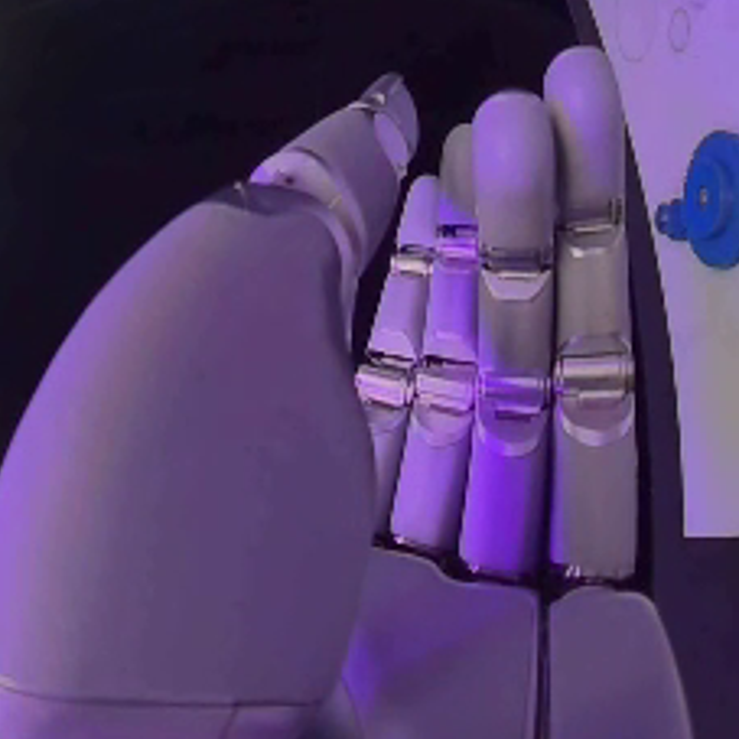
Operator: Which object lies further away from the lens, the surface at (669, 50) or the surface at (431, 4)?
Robot: the surface at (431, 4)
Operator: Which object lies further away from the lens, the surface at (685, 454) or the surface at (470, 69)?
Robot: the surface at (470, 69)
Operator: Which object lies further away from the lens, the surface at (164, 14) or the surface at (649, 141)?
Robot: the surface at (164, 14)
Operator: Let me know whether the surface at (376, 1) is farther from the camera than 40 cm.
Robot: yes
